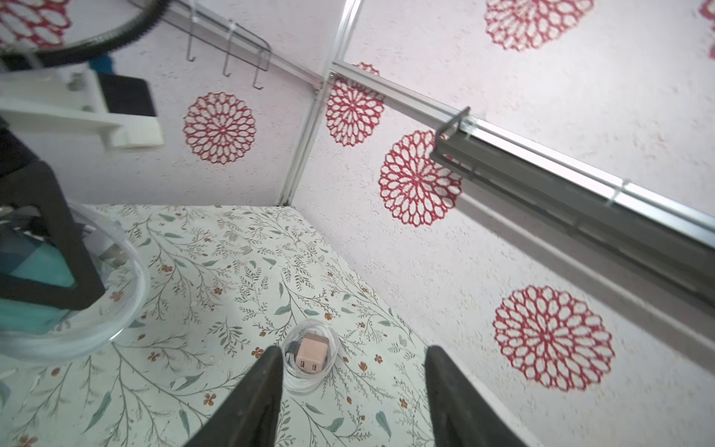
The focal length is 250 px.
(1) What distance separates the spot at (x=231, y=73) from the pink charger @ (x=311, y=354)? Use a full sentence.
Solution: distance from the spot at (x=231, y=73) to the pink charger @ (x=311, y=354) is roughly 23 inches
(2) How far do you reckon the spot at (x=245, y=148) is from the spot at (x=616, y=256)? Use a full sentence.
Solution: The 3D distance between the spot at (x=245, y=148) and the spot at (x=616, y=256) comes to 31 inches.
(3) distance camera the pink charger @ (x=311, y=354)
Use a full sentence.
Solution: The pink charger @ (x=311, y=354) lies at roughly 15 inches from the camera.
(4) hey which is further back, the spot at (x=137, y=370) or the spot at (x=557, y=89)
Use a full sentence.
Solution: Of the spot at (x=137, y=370) and the spot at (x=557, y=89), the camera is farther from the spot at (x=557, y=89).
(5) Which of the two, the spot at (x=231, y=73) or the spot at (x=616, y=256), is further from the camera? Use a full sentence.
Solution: When the spot at (x=231, y=73) and the spot at (x=616, y=256) are compared by camera distance, the farther is the spot at (x=231, y=73).
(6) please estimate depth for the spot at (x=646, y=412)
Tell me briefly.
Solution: The depth of the spot at (x=646, y=412) is 15 inches.
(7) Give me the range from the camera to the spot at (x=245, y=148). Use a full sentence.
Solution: Measured from the camera, the spot at (x=245, y=148) is 27 inches away.
